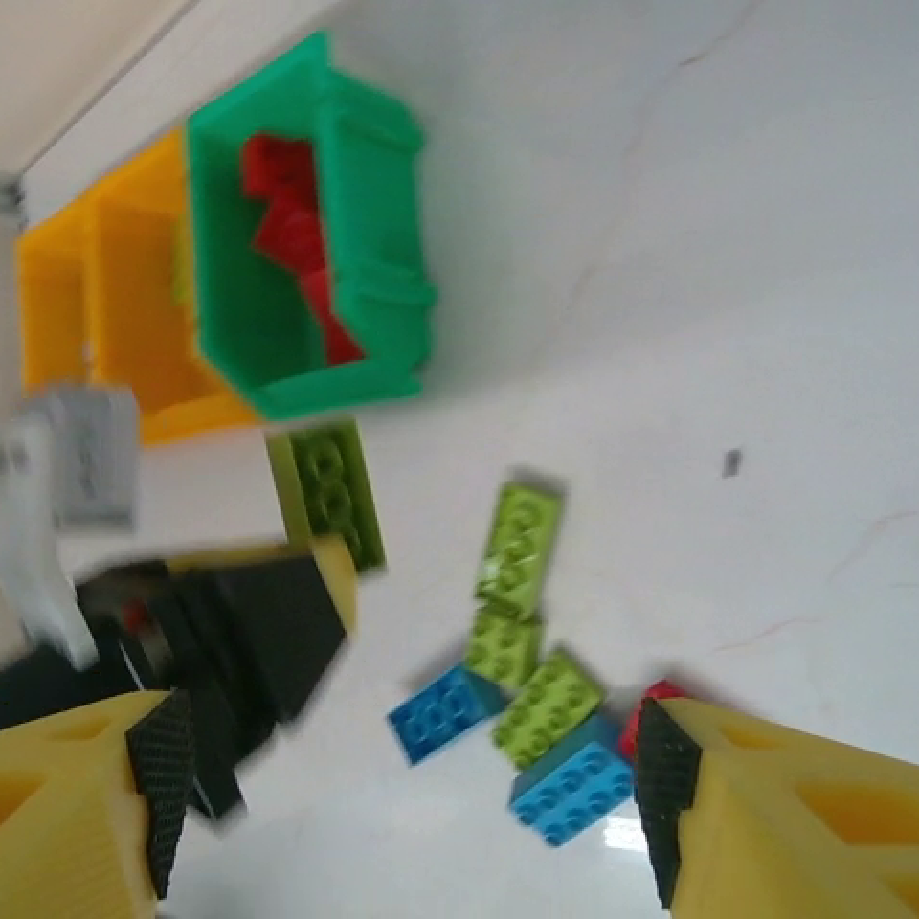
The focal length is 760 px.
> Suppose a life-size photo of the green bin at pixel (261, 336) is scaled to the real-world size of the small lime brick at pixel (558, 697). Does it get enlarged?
No.
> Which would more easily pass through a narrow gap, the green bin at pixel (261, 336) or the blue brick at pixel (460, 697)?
The blue brick.
